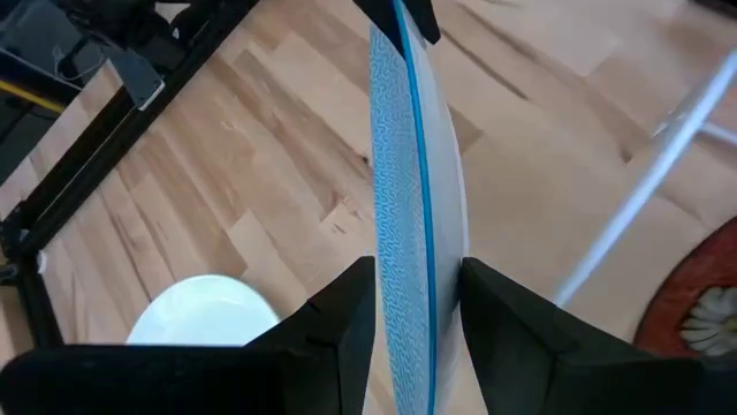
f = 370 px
### Taking 4.8 inches as the threshold, is the point at (603, 204) beyond it from the camera? Reply YES or NO.
YES

### Taking 30 inches as the threshold, is the point at (134, 102) beyond it from the camera? Reply YES or NO.
NO

### Taking 30 inches as the threshold, is the point at (206, 84) beyond it from the camera? Reply YES or NO.
NO

### Taking 6 inches as the threshold, is the point at (492, 214) beyond it from the camera? Reply YES or NO.
YES

### Taking 20 inches as the threshold, is the point at (625, 96) beyond it from the camera? Reply YES or NO.
NO

### Taking 20 inches as the threshold, is the point at (529, 120) beyond it from the camera? Reply YES or NO.
NO

